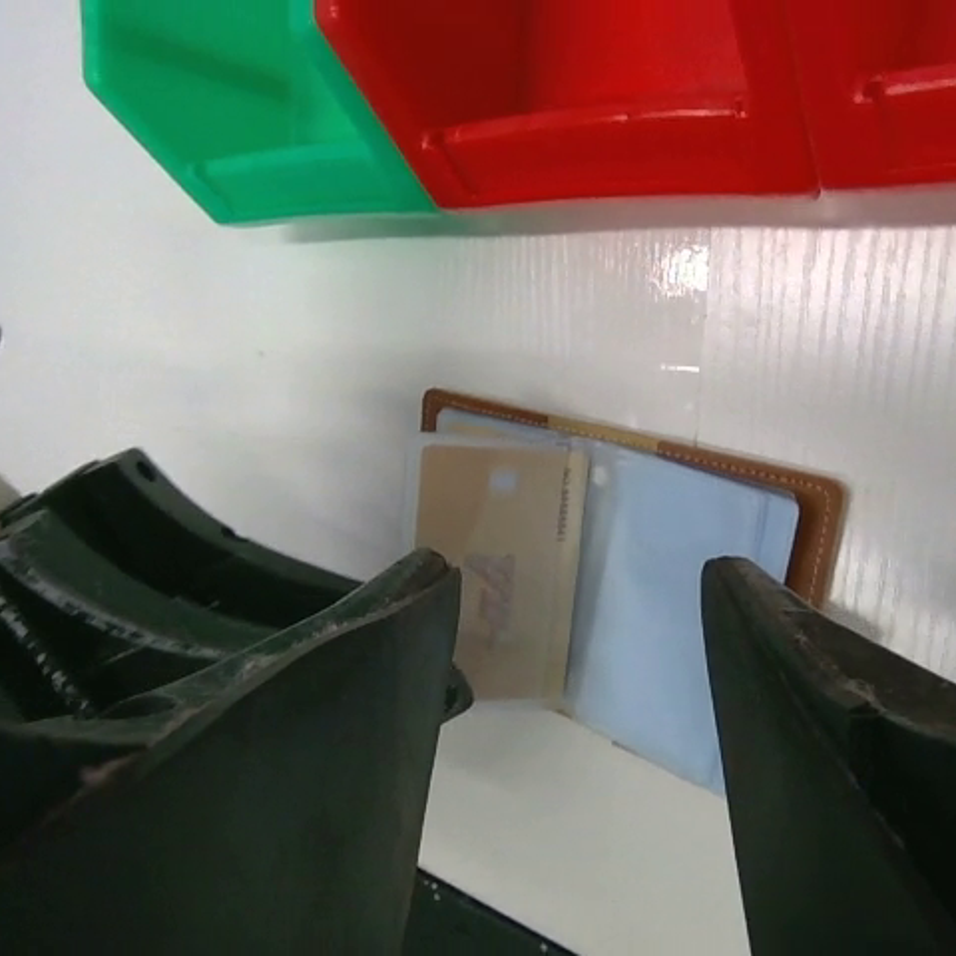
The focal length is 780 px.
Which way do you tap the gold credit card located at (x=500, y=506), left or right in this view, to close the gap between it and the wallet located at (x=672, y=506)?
Right.
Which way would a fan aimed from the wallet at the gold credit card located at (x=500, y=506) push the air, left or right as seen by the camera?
Left.
